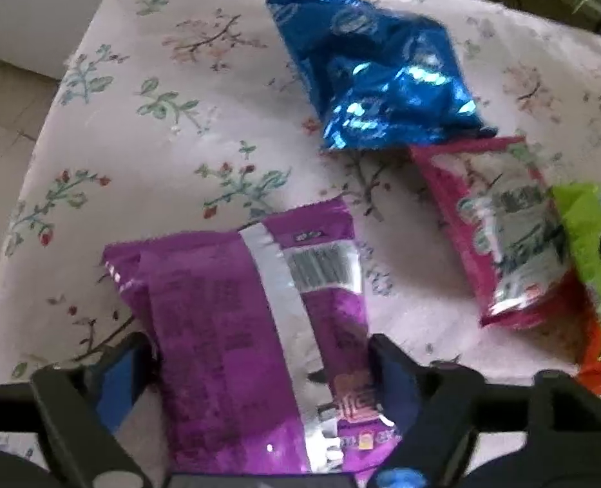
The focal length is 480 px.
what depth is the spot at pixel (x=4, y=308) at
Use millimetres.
Roughly 157mm from the viewpoint.

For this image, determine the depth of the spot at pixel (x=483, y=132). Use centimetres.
20.7cm from the camera.

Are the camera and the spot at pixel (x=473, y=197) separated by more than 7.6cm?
yes

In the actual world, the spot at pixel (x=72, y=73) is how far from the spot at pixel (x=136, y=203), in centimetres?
Straight line: 9.5cm.

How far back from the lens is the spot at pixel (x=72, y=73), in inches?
About 8.6in.

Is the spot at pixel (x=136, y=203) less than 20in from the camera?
yes

